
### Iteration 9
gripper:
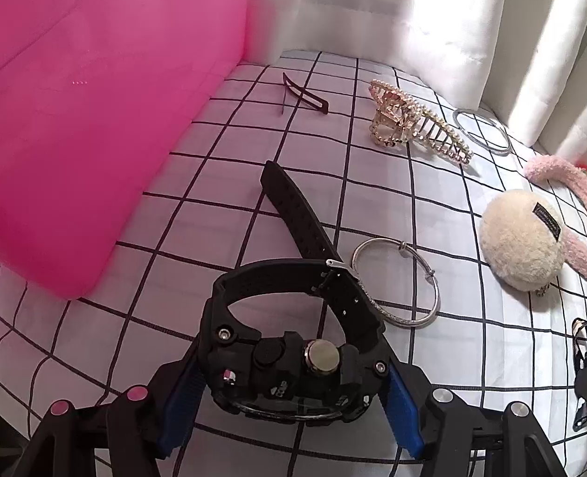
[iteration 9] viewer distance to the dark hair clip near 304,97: 0.23 m.

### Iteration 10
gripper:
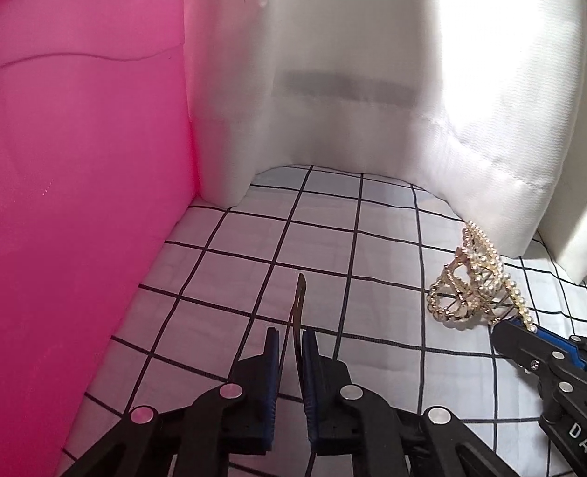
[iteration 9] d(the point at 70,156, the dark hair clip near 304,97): 0.20 m.
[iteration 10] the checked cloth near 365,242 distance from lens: 0.19 m.
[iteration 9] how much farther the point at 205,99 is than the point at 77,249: 0.11 m.
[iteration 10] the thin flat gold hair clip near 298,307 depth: 0.14 m.
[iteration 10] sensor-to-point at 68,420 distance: 0.09 m.
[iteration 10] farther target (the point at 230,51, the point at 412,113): The point at 412,113.
